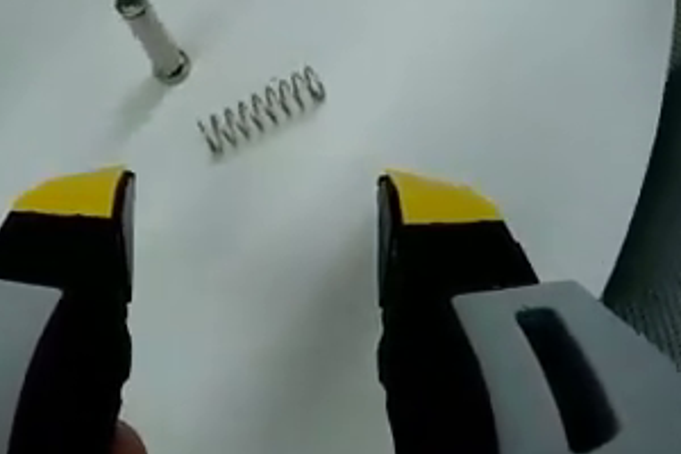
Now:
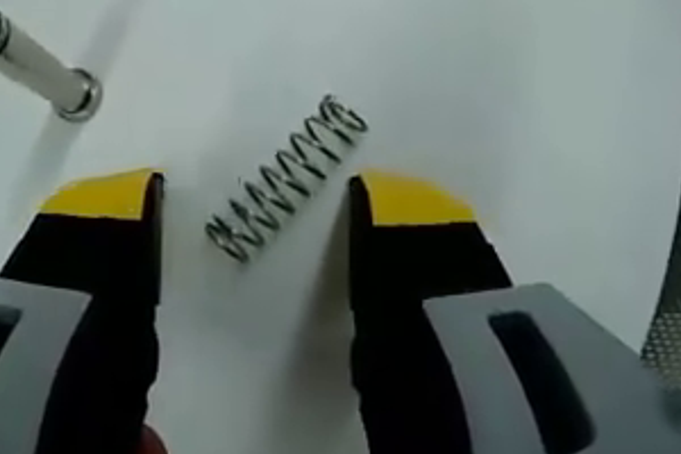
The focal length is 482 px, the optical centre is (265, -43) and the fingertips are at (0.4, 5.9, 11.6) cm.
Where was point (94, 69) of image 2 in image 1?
[188, 51]
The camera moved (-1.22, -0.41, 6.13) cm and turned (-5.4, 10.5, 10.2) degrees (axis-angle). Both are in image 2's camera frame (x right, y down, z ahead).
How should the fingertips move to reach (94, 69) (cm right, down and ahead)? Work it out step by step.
In image 1: (188, 51)
Lens distortion: small
With the camera's turn undone = (188, 51) rotated by (5.4, -10.5, -10.2) degrees = (111, 28)
Parallax in y = 28 - 69 = -41 px
Pixels from centre = 28 - (-43) = 71 px
Depth = (focal length · move down - pixels from centre · move ahead) / parallax = (482 · (-0.41) - 71 · 6.13) / (-41) = (-197.62 - 435.23) / (-41) = -632.85 / (-41) = 15.4 cm
Right of the camera ≈ -5.8 cm
Down from the camera ≈ 3.8 cm
Offset = (right, down, depth) - fingertips = (-5.8, 3.8, 15.4) - (0.4, 5.9, 11.6) = (-6.2, -2.1, 3.8) cm
Between the fingers? no
